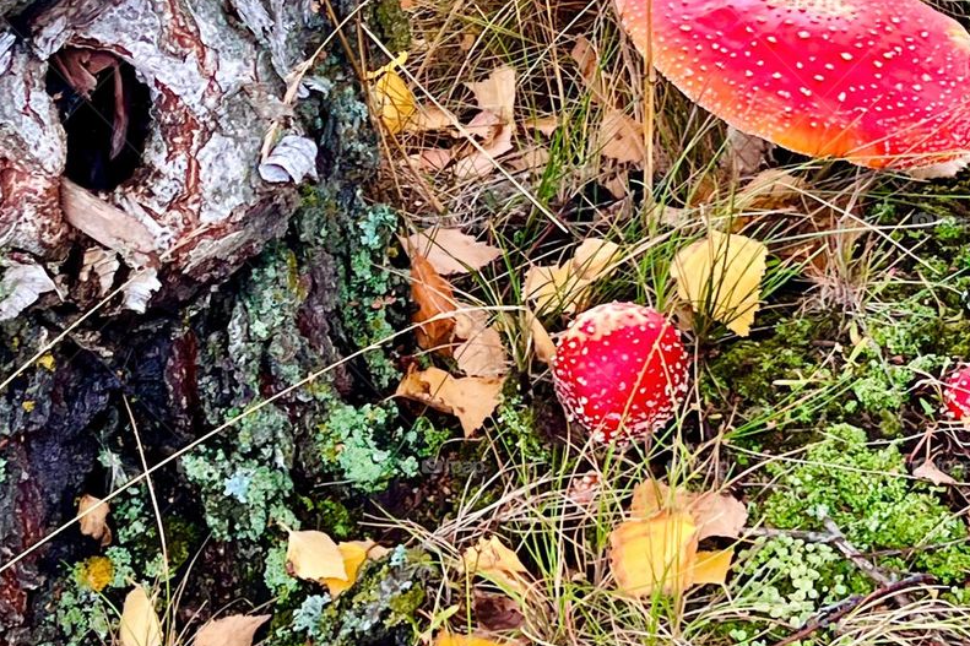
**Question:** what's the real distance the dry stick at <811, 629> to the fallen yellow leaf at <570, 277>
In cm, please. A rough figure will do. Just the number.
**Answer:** 18

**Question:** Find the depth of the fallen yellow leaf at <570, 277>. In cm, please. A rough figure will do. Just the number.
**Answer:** 72

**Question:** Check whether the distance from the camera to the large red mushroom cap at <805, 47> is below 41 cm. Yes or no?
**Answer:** no

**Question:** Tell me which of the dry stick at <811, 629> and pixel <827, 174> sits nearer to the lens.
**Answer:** dry stick at <811, 629>

